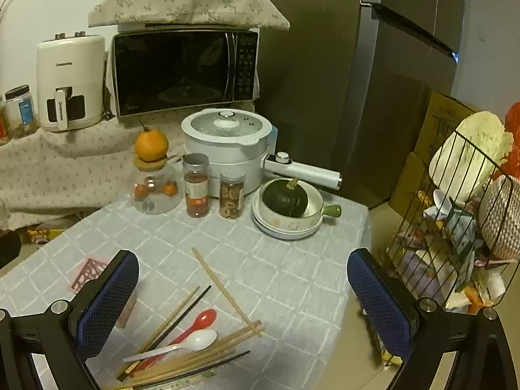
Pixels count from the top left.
(1) To approach the white spoon at column 199, row 340 from the side away from the green squash, do I come in from the right or left, in the camera view?
Solution: left
(2) Tearing strips off a print of this image starting at its bottom, which of the white spoon at column 199, row 340 or the green squash is torn away first?
Solution: the white spoon
(3) Scanning this photo from bottom to top, which of the green squash or the red spoon at column 206, row 317 do you reach last?
Solution: the green squash
(4) If the green squash is struck on the side facing toward the white spoon at column 199, row 340, which way does it get knocked from the camera's view, right or left?
Solution: right
(5) Is it false that the green squash is closer to the camera than the white spoon at column 199, row 340?
Solution: yes
